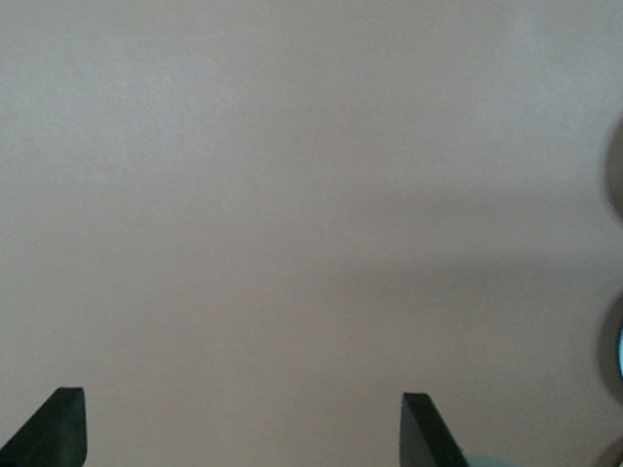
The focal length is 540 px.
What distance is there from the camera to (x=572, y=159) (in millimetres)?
637

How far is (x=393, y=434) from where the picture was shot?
682mm

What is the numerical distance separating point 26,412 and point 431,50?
0.660 m

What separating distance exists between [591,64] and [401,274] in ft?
1.059

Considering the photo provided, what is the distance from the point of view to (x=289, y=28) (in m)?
0.597

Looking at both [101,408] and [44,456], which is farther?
[101,408]

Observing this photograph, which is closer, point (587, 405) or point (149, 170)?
point (149, 170)

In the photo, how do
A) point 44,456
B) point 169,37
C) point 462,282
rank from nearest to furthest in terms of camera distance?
point 44,456 → point 169,37 → point 462,282

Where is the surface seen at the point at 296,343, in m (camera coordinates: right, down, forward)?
(-0.019, 0.134, 0.658)

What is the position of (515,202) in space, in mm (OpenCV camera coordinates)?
(239, -37, 642)

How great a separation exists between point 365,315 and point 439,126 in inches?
9.45

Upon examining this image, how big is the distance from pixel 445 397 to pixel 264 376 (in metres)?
0.225

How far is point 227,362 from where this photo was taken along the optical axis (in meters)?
0.658

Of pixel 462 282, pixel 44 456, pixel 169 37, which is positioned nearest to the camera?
pixel 44 456

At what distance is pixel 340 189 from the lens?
62.9 centimetres

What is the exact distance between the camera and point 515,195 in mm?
641

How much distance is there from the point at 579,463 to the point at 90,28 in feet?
2.606

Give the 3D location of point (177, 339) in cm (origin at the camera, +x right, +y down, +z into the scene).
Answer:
(-16.4, 12.9, 65.1)

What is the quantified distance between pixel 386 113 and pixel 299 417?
38.5 centimetres

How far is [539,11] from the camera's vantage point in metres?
0.608

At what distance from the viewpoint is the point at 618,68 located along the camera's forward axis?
62.3 centimetres

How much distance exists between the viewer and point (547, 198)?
643mm

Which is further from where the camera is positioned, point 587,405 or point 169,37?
point 587,405
